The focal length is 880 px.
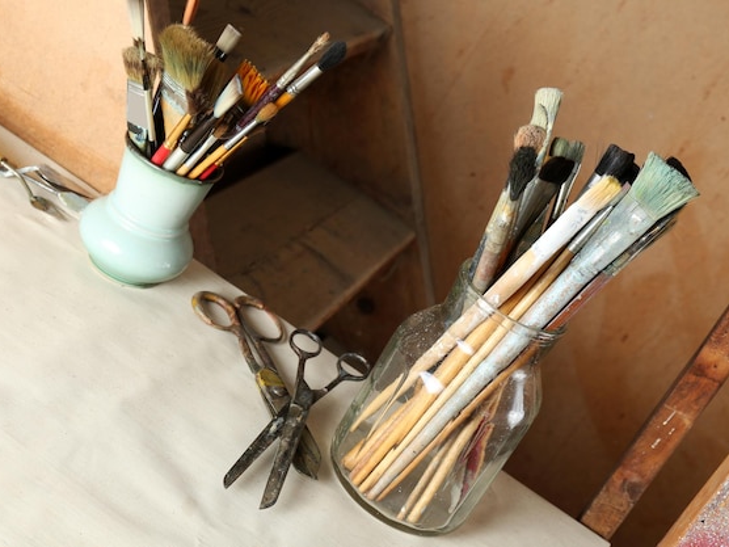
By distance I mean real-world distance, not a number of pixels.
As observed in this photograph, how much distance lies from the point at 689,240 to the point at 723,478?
2.41ft

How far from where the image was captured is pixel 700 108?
1359mm

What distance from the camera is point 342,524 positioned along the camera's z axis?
814mm

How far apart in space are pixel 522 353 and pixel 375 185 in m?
0.92

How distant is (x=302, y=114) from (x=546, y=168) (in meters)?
0.99

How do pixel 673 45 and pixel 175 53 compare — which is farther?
pixel 673 45

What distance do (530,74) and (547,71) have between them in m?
0.03

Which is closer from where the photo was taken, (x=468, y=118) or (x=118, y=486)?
(x=118, y=486)

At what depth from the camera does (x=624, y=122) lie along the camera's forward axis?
4.67ft

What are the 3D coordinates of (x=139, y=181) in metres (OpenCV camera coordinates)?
(-0.22, -0.09, 0.87)

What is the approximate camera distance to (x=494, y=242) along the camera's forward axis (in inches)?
28.0

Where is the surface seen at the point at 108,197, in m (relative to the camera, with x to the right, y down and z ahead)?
(-0.27, -0.08, 0.93)

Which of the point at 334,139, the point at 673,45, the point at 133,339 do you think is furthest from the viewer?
the point at 334,139

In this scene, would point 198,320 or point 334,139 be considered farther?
point 334,139

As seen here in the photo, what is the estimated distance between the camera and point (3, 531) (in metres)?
0.67

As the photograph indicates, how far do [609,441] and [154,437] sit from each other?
1.05 m

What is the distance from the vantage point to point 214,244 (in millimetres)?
1386

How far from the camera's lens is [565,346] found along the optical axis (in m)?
1.63

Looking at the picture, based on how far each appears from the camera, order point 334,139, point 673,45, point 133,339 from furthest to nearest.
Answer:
point 334,139, point 673,45, point 133,339

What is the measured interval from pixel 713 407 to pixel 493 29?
734 millimetres

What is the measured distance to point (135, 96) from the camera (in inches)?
32.8

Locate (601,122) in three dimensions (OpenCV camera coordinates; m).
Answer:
(0.38, -0.25, 1.44)

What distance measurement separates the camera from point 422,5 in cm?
151
